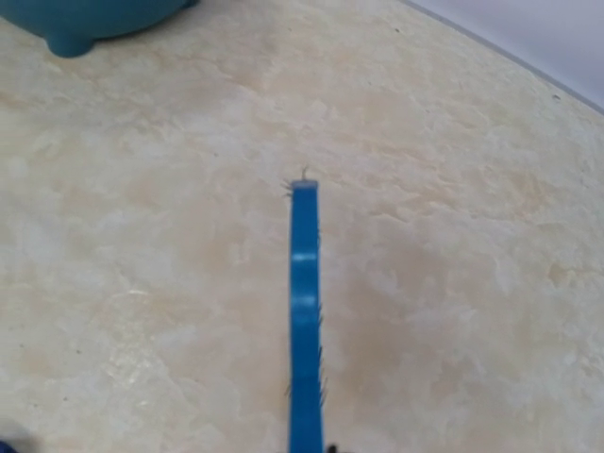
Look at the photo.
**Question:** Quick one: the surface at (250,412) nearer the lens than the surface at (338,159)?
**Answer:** Yes.

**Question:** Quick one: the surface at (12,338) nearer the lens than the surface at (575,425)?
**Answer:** Yes.

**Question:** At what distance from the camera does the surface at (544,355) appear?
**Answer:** 30cm.

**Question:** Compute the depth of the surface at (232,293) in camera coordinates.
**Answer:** 27cm.

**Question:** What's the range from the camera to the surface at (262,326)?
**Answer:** 27cm.

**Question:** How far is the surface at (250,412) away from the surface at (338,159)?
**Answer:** 18cm.

